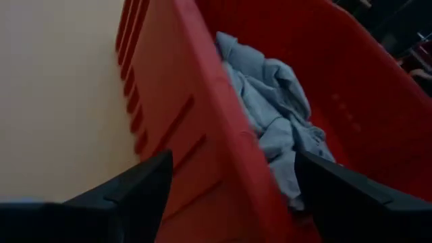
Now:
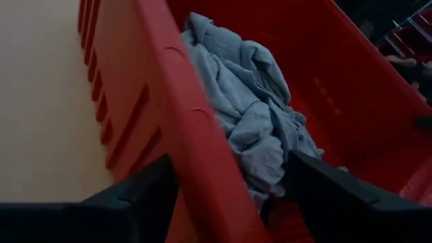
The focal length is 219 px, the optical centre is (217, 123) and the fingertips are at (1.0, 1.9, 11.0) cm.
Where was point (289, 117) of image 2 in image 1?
[309, 133]
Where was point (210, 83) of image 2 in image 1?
[237, 99]
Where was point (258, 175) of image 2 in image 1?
[279, 188]
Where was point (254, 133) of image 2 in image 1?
[276, 148]
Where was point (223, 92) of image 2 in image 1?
[247, 108]
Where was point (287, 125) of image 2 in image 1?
[307, 140]
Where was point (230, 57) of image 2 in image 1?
[254, 74]
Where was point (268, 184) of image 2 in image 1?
[288, 198]
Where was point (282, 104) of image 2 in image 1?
[302, 120]
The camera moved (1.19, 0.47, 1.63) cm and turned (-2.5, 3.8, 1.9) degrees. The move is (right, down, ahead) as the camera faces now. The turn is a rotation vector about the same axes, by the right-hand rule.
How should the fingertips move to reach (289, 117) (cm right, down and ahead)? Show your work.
Match in image 1: (309, 133)
Lens distortion: small
Corrected for the turn = (309, 133) rotated by (2.5, -3.8, -1.9) degrees = (292, 121)
Parallax in y = 121 − 117 = 4 px, too small to triangulate
Depth by eye ≈ 31.4 cm
Right of the camera = (x − centre x) × depth ÷ focal length = (289 − 217) × 31.4 ÷ 219 = 10.3 cm
Down from the camera = (y − centre y) × depth ÷ focal length = (117 − 123) × 31.4 ÷ 219 = -0.9 cm
From the fingertips = (right, down, depth) − fingertips = (10.3, -0.9, 31.4) − (1.0, 1.9, 11.0) = (9.3, -2.8, 20.4) cm
Is that point where the fingertips would close? no
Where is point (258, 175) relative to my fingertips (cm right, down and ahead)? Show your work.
Match in image 1: (279, 188)
Lens distortion: small
Corrected for the turn = (279, 188) rotated by (2.5, -3.8, -1.9) degrees = (265, 175)
Parallax in x = 265 − 258 = 7 px, too small to triangulate
Depth by eye ≈ 27.0 cm
Right of the camera = (x − centre x) × depth ÷ focal length = (258 − 217) × 27.0 ÷ 219 = 5.1 cm
Down from the camera = (y − centre y) × depth ÷ focal length = (175 − 123) × 27.0 ÷ 219 = 6.4 cm
From the fingertips = (right, down, depth) − fingertips = (5.1, 6.4, 27.0) − (1.0, 1.9, 11.0) = (4.1, 4.5, 16.0) cm
Is that point where the fingertips would close? no
